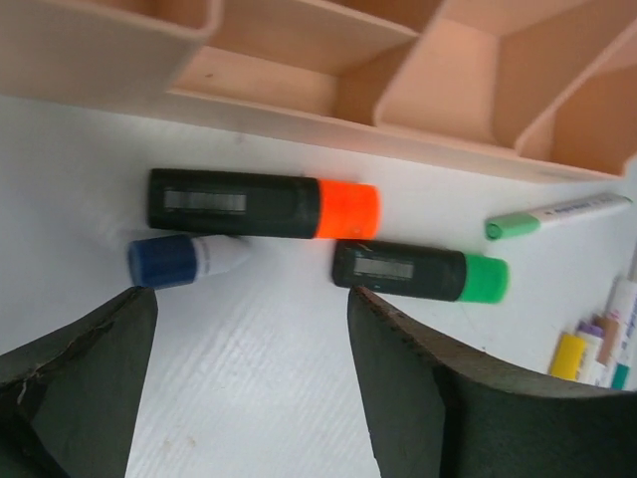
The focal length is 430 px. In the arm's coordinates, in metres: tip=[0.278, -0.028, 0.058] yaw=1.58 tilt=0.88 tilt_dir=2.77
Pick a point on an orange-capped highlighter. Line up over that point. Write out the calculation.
Orange-capped highlighter: at (203, 201)
Going straight down, the gripper lands at: (210, 278)
Offset right in the image ≈ -0.007 m
Offset up in the image ≈ 0.033 m
Image right, in the arm's axes = (cos(yaw), sin(yaw)) = (cos(1.58), sin(1.58)) = (-0.009, 1.000)
Image up, in the arm's axes = (-sin(yaw), cos(yaw)) = (-1.000, -0.009)
Move = offset right * image right + offset up * image up = -0.007 * (-0.009, 1.000) + 0.033 * (-1.000, -0.009) = (-0.033, -0.007) m
Target = tip + move = (0.278, -0.028) + (-0.033, -0.007) = (0.245, -0.035) m
Length of the move = sqrt((-0.033)^2 + (-0.007)^2) = 0.034 m
Lined up already (within 0.02 m)? 0.034 >= 0.02, so no
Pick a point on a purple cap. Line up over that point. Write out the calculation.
Purple cap: at (590, 329)
Going straight down, the gripper lands at: (210, 278)
Offset right in the image ≈ 0.255 m
Offset up in the image ≈ -0.048 m
Image right, in the arm's axes = (cos(yaw), sin(yaw)) = (cos(1.58), sin(1.58)) = (-0.009, 1.000)
Image up, in the arm's axes = (-sin(yaw), cos(yaw)) = (-1.000, -0.009)
Move = offset right * image right + offset up * image up = 0.255 * (-0.009, 1.000) + (-0.048) * (-1.000, -0.009) = (0.046, 0.255) m
Target = tip + move = (0.278, -0.028) + (0.046, 0.255) = (0.324, 0.227) m
Length of the move = sqrt(0.046^2 + 0.255^2) = 0.259 m
Lined up already (within 0.02 m)? 0.259 >= 0.02, so no
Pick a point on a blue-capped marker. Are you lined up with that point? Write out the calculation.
Blue-capped marker: at (173, 259)
Going straight down, the gripper lands at: (210, 278)
Offset right in the image ≈ -0.020 m
Offset up in the image ≈ 0.011 m
Image right, in the arm's axes = (cos(yaw), sin(yaw)) = (cos(1.58), sin(1.58)) = (-0.009, 1.000)
Image up, in the arm's axes = (-sin(yaw), cos(yaw)) = (-1.000, -0.009)
Move = offset right * image right + offset up * image up = -0.020 * (-0.009, 1.000) + 0.011 * (-1.000, -0.009) = (-0.011, -0.020) m
Target = tip + move = (0.278, -0.028) + (-0.011, -0.020) = (0.267, -0.048) m
Length of the move = sqrt((-0.011)^2 + (-0.020)^2) = 0.023 m
Lined up (within 0.02 m)? 0.023 >= 0.02, so no
